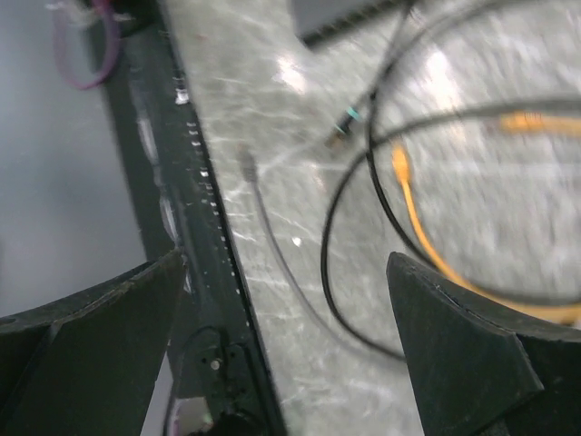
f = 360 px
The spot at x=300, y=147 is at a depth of 375 millimetres.
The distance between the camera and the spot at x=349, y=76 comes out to 355 millimetres.
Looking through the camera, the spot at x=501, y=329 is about 70 millimetres away.
